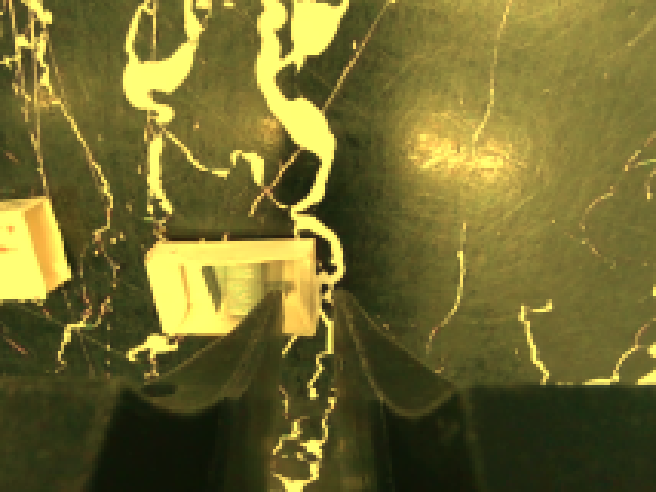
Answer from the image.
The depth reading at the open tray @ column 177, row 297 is 16.0 centimetres.
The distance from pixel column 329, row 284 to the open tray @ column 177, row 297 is 5.2 centimetres.
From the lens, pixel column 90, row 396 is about 3.3 centimetres away.
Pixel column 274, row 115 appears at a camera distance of 14.0 centimetres.
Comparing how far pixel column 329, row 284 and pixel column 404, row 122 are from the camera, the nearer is pixel column 404, row 122.
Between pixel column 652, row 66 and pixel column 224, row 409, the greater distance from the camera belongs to pixel column 652, row 66.
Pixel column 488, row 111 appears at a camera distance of 13.7 centimetres.
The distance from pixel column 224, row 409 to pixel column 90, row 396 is 3.0 centimetres.
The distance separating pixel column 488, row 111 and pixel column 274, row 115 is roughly 6.2 centimetres.
